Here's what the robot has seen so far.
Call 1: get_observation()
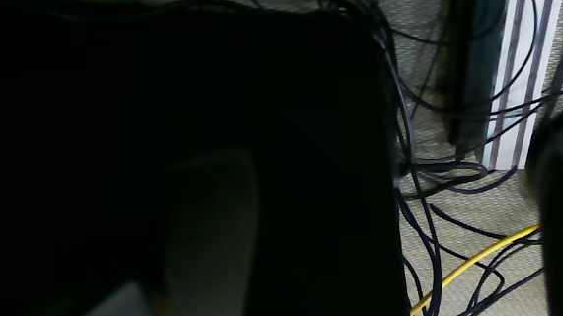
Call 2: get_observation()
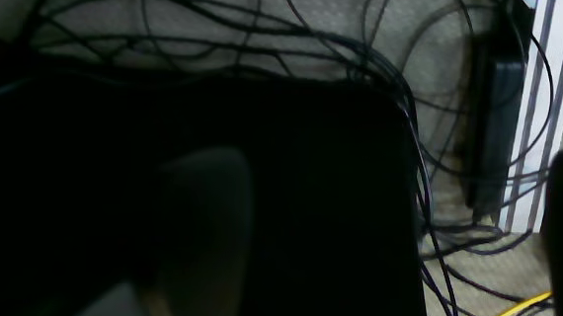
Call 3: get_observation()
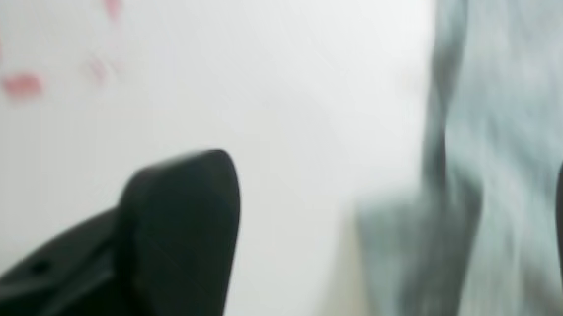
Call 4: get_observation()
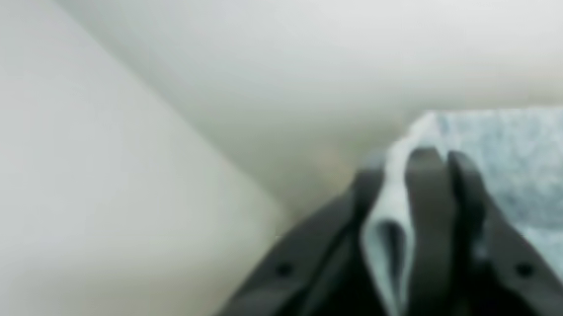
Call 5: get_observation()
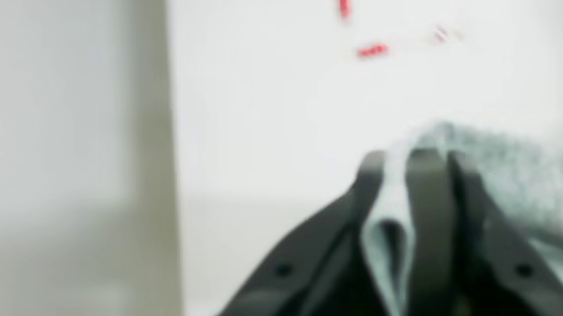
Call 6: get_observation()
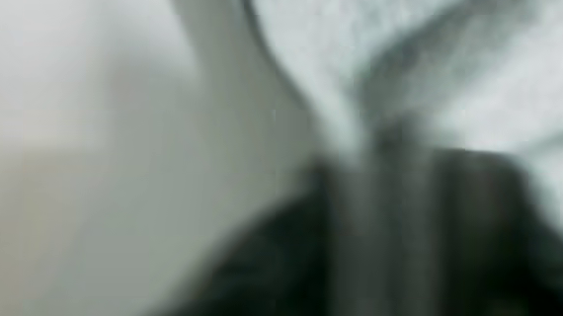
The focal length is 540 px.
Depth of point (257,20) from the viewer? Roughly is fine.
roughly 12cm
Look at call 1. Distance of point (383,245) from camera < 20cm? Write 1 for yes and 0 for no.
0
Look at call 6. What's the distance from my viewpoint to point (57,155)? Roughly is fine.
roughly 11cm
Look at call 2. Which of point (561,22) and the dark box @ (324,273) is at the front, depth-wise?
the dark box @ (324,273)
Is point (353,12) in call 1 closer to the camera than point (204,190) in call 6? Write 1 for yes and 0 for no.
0
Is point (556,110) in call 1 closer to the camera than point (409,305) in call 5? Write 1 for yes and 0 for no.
0
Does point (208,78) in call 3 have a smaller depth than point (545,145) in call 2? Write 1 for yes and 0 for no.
1
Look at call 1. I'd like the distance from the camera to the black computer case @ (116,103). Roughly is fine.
roughly 48cm
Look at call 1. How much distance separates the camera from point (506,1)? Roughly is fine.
roughly 55cm
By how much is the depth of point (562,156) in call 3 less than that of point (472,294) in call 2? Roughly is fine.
56cm
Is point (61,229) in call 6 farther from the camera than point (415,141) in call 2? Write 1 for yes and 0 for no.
0
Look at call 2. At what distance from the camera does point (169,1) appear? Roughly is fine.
roughly 67cm
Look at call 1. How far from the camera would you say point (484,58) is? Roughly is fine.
roughly 58cm
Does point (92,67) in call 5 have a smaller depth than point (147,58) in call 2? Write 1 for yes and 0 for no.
1
